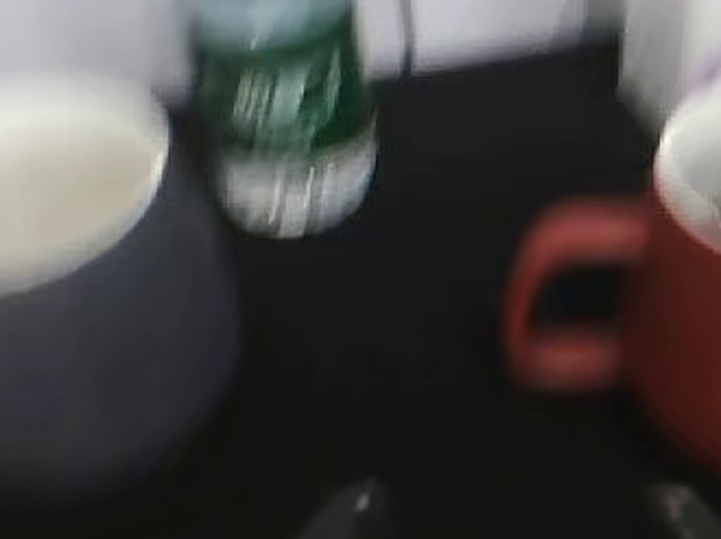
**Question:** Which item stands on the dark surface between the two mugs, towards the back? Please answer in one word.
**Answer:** Bottle

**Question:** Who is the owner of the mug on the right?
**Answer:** The photo cannot show that.

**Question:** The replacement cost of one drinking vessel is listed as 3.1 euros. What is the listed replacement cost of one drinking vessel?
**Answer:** 3.1 euros

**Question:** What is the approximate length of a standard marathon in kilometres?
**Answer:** About 42.2 kilometres

**Question:** Camera distance of pixel (282,430), in meters?
**Answer:** 0.313 m.

**Question:** What's the depth of pixel (57,478) in this frame, in meters?
**Answer:** 0.292 m.

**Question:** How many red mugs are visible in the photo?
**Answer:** One red mug

**Question:** Could you check if the grey mug seen at (25,291) is closer to the camera than 0.15 m? Return a boolean.
**Answer:** False

